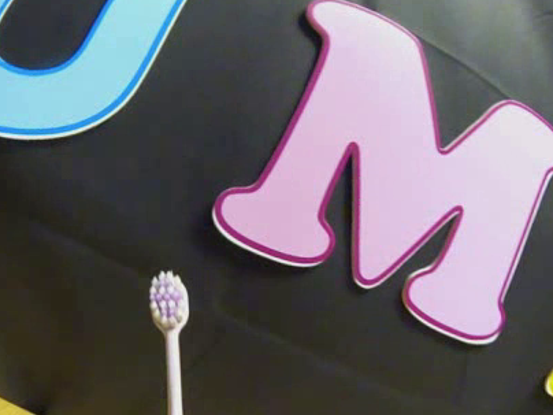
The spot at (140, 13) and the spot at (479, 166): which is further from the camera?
The spot at (479, 166).
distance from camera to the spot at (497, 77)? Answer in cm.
45.4 cm.
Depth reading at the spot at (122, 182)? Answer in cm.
39.1 cm.
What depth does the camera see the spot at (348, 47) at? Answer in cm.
41.6 cm.
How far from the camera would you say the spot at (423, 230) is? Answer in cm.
43.2 cm.
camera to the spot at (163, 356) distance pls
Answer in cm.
41.4 cm.
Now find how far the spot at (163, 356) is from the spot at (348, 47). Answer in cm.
40.5 cm.
